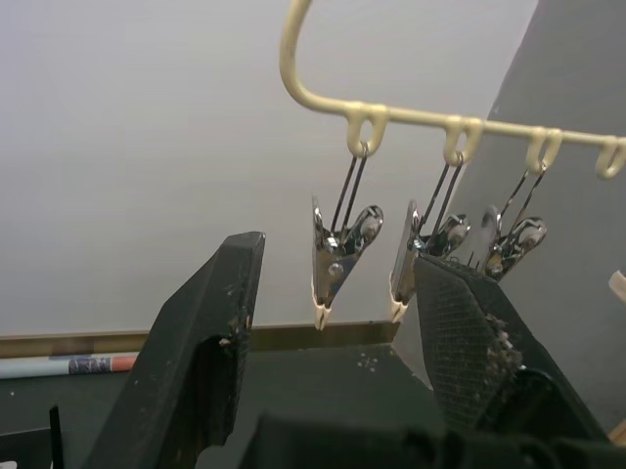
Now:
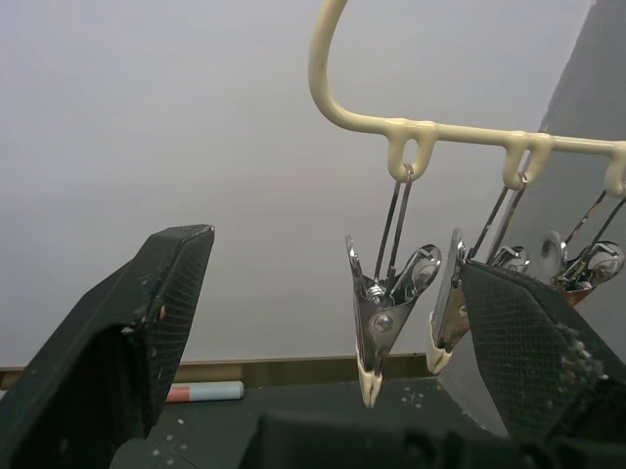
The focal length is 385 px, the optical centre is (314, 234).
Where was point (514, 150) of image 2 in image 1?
[452, 132]
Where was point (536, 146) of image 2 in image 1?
[470, 129]
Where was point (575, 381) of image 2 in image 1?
on the gripper
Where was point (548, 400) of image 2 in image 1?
on the gripper
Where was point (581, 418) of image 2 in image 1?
on the gripper
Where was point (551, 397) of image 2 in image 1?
on the gripper
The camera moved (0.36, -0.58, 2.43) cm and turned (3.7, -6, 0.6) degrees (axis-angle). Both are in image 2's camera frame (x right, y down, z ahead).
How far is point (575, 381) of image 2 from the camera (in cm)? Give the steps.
Same point in image 1: it moves with the camera, so can't triangulate
Depth ≈ 6.3 cm
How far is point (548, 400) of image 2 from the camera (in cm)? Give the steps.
Same point in image 1: it moves with the camera, so can't triangulate
Depth ≈ 6.8 cm
